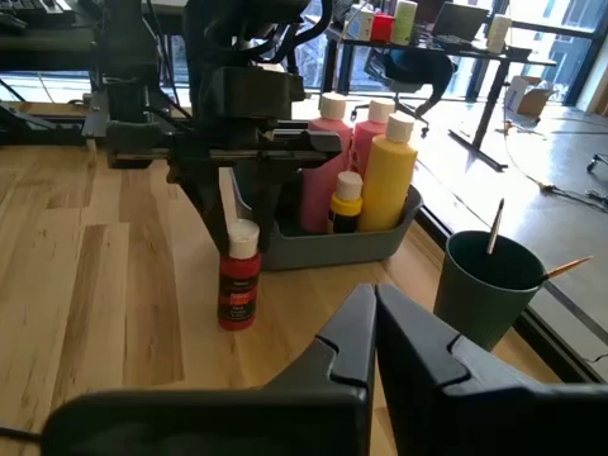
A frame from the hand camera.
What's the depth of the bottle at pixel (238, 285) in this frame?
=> 0.347 m
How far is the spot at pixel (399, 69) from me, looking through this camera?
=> 2.707 m
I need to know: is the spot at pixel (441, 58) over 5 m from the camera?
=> no
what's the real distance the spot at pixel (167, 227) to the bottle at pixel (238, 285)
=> 0.188 m
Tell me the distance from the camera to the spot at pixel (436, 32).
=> 2.494 m
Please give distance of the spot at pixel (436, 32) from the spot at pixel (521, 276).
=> 2.586 m
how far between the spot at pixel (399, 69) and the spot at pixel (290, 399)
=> 2.956 m
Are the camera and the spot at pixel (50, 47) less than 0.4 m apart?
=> no
